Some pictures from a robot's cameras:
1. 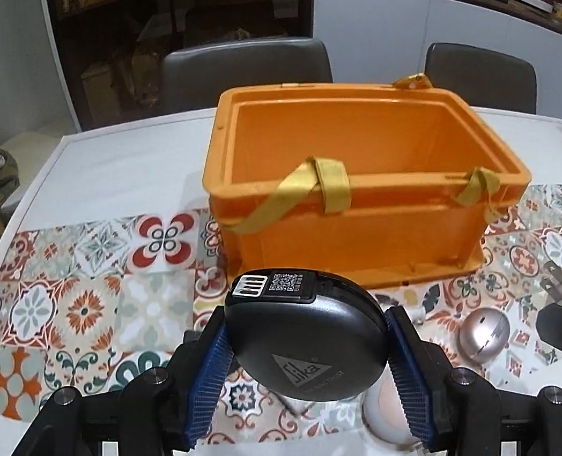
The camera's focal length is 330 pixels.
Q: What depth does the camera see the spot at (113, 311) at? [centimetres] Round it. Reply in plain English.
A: The camera sees the spot at (113, 311) at a depth of 33 centimeters.
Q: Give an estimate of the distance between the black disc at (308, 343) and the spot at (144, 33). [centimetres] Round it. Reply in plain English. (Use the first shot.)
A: The vector from the black disc at (308, 343) to the spot at (144, 33) has a length of 162 centimeters.
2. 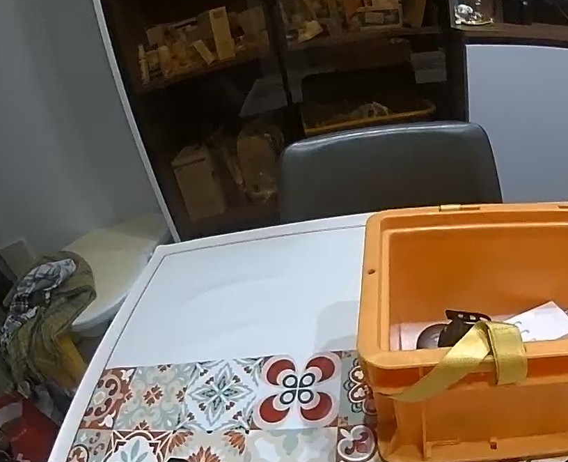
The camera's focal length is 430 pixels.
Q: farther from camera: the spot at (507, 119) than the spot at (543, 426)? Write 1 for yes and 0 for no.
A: 1
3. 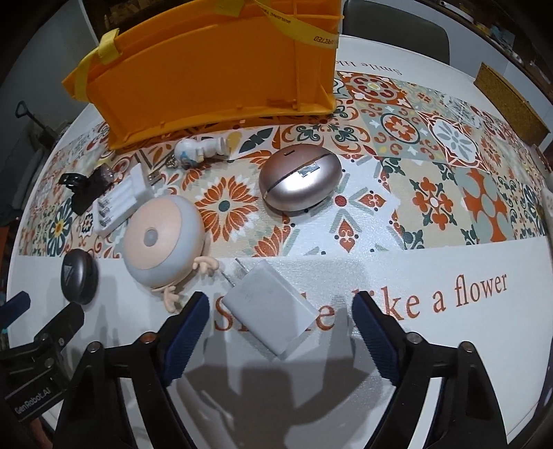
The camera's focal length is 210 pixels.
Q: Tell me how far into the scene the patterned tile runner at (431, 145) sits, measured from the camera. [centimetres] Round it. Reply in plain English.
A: The distance between the lens and the patterned tile runner at (431, 145) is 18 centimeters.
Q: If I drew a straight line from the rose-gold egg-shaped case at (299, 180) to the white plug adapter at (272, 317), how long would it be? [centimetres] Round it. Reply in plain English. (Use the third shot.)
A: The straight-line distance between the rose-gold egg-shaped case at (299, 180) and the white plug adapter at (272, 317) is 9 centimeters.
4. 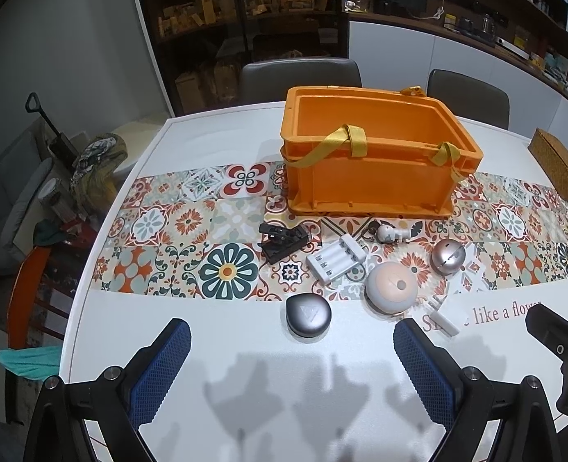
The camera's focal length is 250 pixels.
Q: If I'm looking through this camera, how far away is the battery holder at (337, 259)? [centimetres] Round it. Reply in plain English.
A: The distance from the camera to the battery holder at (337, 259) is 35 centimeters.
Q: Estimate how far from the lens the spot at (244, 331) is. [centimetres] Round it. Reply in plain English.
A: The estimated depth of the spot at (244, 331) from the camera is 31 centimeters.
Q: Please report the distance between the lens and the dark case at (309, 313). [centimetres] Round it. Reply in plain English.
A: Relative to the camera, the dark case at (309, 313) sits at a depth of 29 centimeters.
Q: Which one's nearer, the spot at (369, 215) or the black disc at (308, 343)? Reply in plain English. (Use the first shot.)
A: Depth-wise, of the spot at (369, 215) and the black disc at (308, 343), the nearer is the black disc at (308, 343).
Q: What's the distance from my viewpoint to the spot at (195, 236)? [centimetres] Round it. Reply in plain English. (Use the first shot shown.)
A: The camera sees the spot at (195, 236) at a depth of 40 centimeters.
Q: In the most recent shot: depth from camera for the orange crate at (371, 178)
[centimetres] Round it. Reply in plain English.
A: The orange crate at (371, 178) appears at a camera distance of 34 centimeters.
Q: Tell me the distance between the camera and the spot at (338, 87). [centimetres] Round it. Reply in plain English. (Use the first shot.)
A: The camera's distance to the spot at (338, 87) comes out to 36 centimeters.
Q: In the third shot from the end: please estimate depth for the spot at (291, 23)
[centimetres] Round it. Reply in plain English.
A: The spot at (291, 23) appears at a camera distance of 114 centimeters.
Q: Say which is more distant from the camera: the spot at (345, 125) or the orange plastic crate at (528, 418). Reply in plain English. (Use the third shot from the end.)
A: Of the two, the spot at (345, 125) and the orange plastic crate at (528, 418), the farther is the spot at (345, 125).
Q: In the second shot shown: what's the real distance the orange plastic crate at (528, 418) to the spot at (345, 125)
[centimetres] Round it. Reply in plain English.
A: The real-world distance between the orange plastic crate at (528, 418) and the spot at (345, 125) is approximately 97 centimeters.
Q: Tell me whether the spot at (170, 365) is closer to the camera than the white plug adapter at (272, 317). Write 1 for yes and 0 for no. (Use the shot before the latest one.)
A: 1
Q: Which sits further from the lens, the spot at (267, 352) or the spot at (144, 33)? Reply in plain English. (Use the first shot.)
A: Measured from the camera, the farther of the spot at (144, 33) and the spot at (267, 352) is the spot at (144, 33).
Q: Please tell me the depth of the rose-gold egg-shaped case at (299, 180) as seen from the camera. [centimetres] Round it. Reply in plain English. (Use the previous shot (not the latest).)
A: The rose-gold egg-shaped case at (299, 180) sits 13 centimeters from the camera.
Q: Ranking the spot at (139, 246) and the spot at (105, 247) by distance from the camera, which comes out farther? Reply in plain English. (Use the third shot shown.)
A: Comparing how far the spot at (139, 246) and the spot at (105, 247) are from the camera, the farther is the spot at (105, 247).
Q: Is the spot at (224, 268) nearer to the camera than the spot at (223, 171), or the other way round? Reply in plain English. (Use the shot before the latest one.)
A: Of the spot at (223, 171) and the spot at (224, 268), the camera is closer to the spot at (224, 268).
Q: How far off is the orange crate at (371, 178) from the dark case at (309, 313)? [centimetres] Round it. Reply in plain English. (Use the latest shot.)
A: The dark case at (309, 313) and the orange crate at (371, 178) sit about 21 centimeters from each other.
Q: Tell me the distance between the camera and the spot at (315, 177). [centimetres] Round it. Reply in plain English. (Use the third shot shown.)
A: The camera's distance to the spot at (315, 177) comes out to 14 centimeters.
